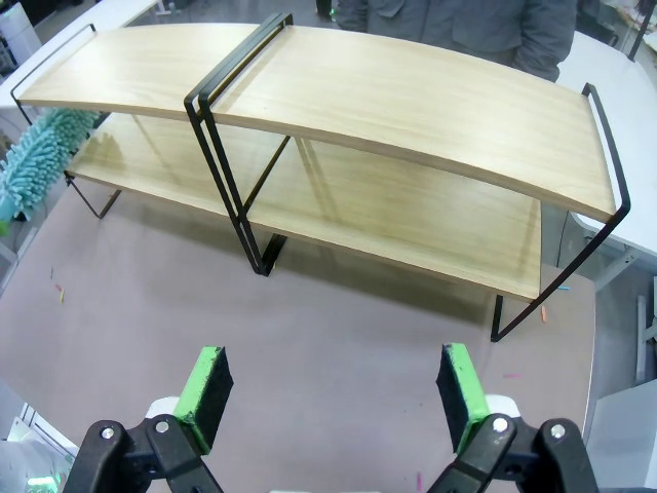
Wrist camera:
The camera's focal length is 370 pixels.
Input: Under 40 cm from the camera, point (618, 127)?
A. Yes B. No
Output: B
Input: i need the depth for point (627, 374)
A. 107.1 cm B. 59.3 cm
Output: A
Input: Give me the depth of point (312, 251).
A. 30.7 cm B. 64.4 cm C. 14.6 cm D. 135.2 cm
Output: B
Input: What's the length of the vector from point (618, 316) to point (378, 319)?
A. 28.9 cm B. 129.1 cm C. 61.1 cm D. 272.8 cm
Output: B
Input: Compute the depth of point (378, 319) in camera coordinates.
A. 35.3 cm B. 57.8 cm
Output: B
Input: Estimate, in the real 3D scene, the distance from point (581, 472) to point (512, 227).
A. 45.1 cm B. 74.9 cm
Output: A
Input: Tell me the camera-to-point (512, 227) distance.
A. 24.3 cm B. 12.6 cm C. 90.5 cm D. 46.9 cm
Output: D
